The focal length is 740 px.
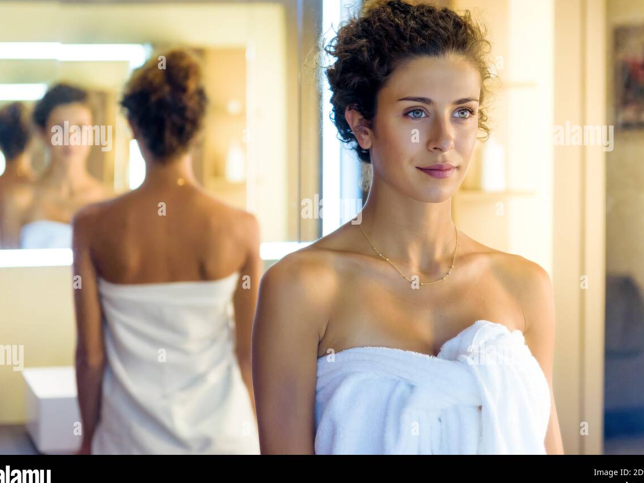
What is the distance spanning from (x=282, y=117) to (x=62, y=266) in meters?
0.47

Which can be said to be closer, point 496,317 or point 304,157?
point 496,317

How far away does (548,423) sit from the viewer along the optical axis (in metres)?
1.02

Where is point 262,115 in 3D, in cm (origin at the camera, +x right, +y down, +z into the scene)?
(-11, -23, 135)

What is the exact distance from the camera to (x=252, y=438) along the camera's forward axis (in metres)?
1.34

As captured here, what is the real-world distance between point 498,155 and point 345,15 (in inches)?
15.0

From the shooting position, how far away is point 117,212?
131 cm

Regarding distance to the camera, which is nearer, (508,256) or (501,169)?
(508,256)

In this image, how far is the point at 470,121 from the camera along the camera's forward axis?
3.21 feet

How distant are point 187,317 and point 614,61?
0.94 meters

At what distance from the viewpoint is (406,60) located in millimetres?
949

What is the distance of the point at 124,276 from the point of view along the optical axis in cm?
132

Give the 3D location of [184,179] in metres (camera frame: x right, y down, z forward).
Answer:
(-0.25, -0.11, 1.34)

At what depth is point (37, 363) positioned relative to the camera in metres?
1.31

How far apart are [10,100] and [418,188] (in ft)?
2.51

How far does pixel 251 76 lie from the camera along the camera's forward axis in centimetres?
134

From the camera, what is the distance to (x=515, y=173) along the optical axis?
1377 millimetres

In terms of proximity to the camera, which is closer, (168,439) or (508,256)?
(508,256)

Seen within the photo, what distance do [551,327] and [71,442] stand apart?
0.86 metres

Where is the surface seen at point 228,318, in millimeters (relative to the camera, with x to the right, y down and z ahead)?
(-169, 139, 1343)

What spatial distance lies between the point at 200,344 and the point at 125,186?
0.31 metres
